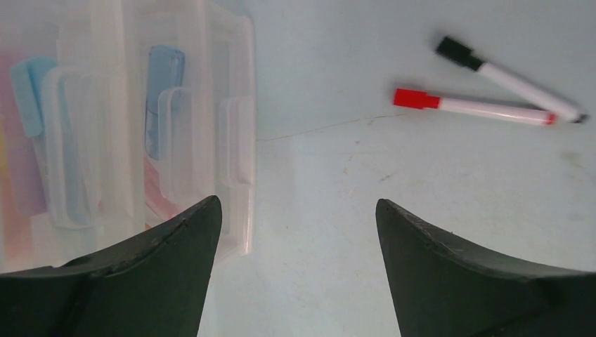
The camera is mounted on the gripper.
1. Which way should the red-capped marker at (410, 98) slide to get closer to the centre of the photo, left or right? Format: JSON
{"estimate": "left"}
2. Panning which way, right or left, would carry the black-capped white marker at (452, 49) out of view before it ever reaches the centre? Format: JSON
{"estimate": "left"}
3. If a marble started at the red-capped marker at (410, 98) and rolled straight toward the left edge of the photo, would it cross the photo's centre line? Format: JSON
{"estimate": "yes"}
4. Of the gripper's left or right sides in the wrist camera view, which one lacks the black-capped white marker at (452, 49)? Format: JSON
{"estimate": "left"}
